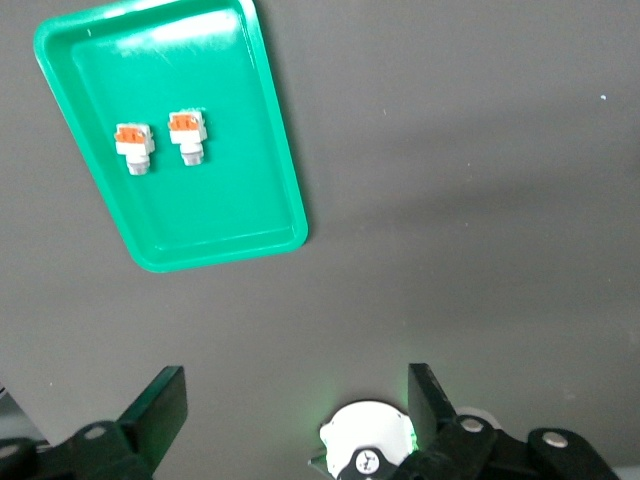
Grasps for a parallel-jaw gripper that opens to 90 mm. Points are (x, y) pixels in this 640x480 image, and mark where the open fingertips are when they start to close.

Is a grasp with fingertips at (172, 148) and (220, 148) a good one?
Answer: Yes

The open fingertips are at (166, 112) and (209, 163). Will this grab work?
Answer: Yes

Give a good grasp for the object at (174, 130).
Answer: [[166, 134], [219, 138]]

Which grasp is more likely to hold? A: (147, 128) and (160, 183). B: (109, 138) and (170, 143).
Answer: B

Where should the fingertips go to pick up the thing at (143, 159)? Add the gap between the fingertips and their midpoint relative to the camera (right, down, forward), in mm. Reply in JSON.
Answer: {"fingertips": [[111, 143], [170, 144]], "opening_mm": 80, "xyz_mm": [-241, -133, 509]}

